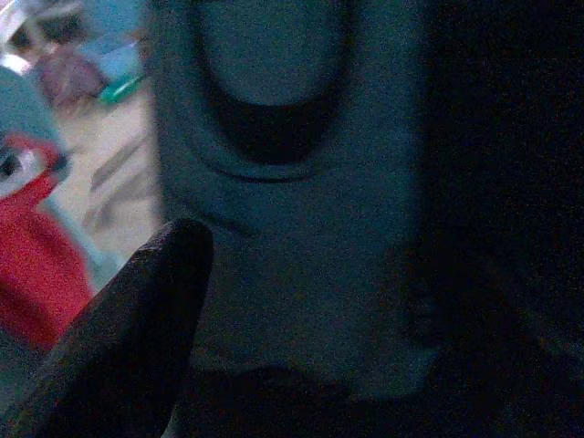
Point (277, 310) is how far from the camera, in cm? About 11.2 cm.
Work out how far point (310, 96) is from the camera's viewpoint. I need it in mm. About 94 mm.
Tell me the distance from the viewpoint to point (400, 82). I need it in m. About 0.090 m.
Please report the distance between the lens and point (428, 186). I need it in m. About 0.096 m.
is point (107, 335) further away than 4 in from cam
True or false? False.
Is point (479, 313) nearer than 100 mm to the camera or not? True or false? True.
